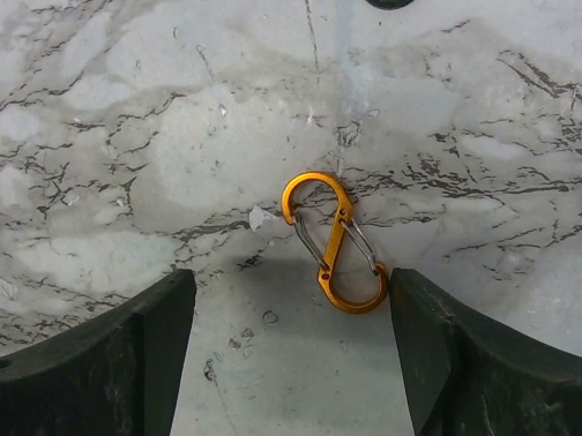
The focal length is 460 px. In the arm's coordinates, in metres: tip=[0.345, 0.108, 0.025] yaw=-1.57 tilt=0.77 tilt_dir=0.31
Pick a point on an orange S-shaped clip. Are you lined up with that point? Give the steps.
Orange S-shaped clip: at (345, 225)
Spot straight below the gripper: (302, 268)
Gap right in the image: about 0.016 m
Gap up in the image: about 0.016 m
Image right, in the arm's axes = (cos(yaw), sin(yaw)) = (cos(-1.57), sin(-1.57)) = (0.001, -1.000)
Image up, in the arm's axes = (-sin(yaw), cos(yaw)) = (1.000, 0.001)
Move = gap right * image right + gap up * image up = 0.016 * (0.001, -1.000) + 0.016 * (1.000, 0.001) = (0.016, -0.016) m
Goal = tip + move = (0.345, 0.108) + (0.016, -0.016) = (0.361, 0.092) m
Length of the move = sqrt(0.016^2 + (-0.016)^2) = 0.023 m
Lined up (within 0.02 m)? 0.023 >= 0.02, so no
